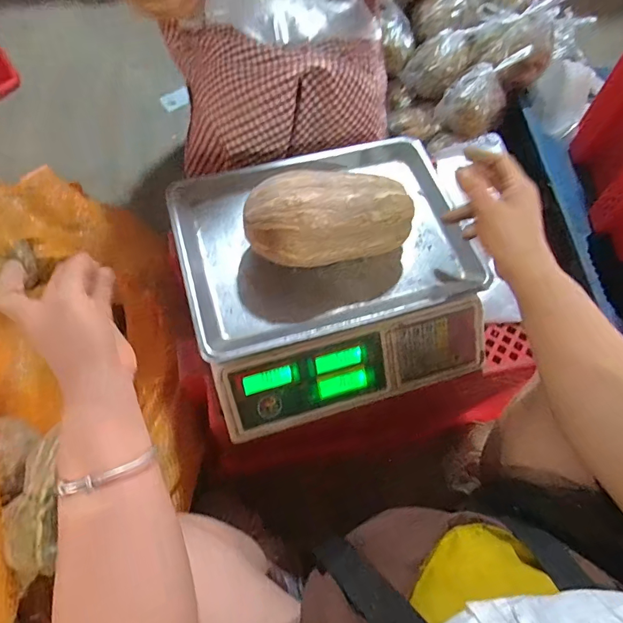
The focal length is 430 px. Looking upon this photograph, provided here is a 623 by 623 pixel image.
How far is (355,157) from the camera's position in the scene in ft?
1.896

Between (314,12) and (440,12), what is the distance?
59.1 centimetres

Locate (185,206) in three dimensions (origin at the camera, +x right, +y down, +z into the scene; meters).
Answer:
(-0.154, -0.128, 0.521)

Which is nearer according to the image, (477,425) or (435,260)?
(435,260)

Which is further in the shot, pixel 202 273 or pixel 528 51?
pixel 528 51

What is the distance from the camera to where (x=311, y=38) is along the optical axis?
0.660 m

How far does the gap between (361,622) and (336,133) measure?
622 millimetres

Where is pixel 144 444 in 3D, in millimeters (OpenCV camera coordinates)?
(-122, 97, 311)

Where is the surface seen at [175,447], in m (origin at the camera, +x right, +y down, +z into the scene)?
(-0.180, 0.180, 0.564)

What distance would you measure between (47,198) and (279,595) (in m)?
0.670

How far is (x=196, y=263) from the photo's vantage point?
0.485 m

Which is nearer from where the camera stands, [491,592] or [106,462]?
[106,462]

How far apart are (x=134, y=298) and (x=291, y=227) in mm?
353

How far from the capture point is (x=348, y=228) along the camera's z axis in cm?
44.0

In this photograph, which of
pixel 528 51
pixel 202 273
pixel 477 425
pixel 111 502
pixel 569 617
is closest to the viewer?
pixel 569 617

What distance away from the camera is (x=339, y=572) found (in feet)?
1.319

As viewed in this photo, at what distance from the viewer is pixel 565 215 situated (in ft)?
3.047

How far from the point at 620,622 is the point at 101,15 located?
1589mm

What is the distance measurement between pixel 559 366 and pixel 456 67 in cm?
94.4

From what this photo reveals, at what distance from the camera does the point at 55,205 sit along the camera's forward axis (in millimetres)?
700

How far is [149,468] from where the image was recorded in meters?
0.305

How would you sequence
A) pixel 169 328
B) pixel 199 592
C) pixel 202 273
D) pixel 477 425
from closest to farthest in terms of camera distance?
pixel 199 592 → pixel 202 273 → pixel 169 328 → pixel 477 425

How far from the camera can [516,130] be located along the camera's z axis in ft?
3.618
